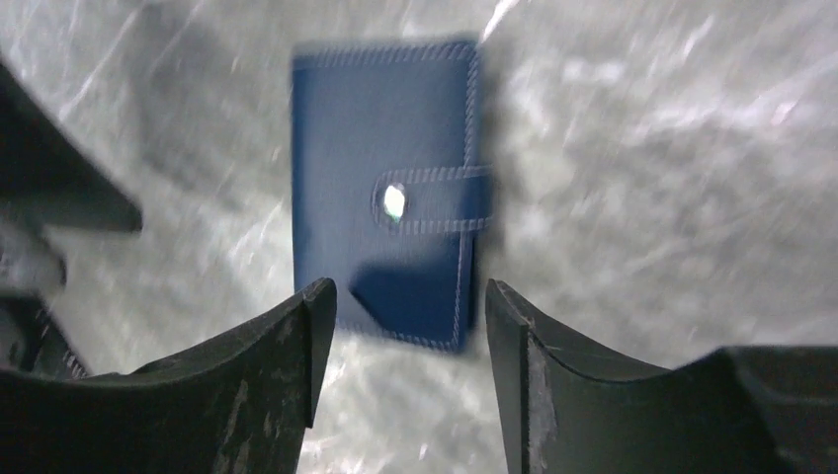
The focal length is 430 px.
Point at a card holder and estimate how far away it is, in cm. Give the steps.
Position in the image: (391, 180)
Opposite edges: (390, 44), (394, 338)
Size in pixels = √((394 − 390)² + (338 − 44)²) = 294 px
Real size ≈ 10.6 cm
Distance from the camera = focal length × real size ÷ size in pixels = 430 × 10.6 ÷ 294 = 15.5 cm
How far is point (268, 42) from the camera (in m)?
0.185
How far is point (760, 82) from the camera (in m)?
0.116
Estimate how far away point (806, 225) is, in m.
0.115
